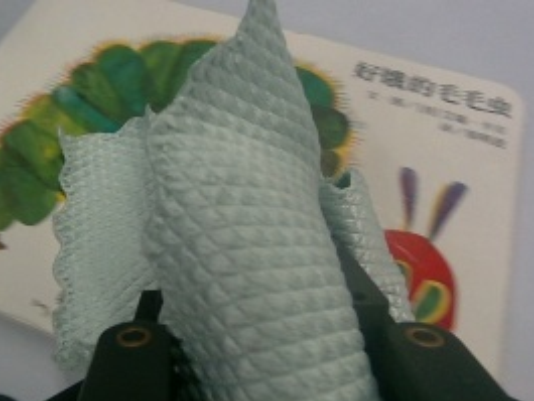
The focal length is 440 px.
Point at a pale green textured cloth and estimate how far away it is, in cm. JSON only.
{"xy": [194, 216], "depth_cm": 6.9}
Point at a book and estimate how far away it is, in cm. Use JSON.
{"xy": [416, 121], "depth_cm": 14.0}
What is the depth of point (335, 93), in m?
0.145
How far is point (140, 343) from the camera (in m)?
0.070
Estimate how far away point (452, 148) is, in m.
0.136
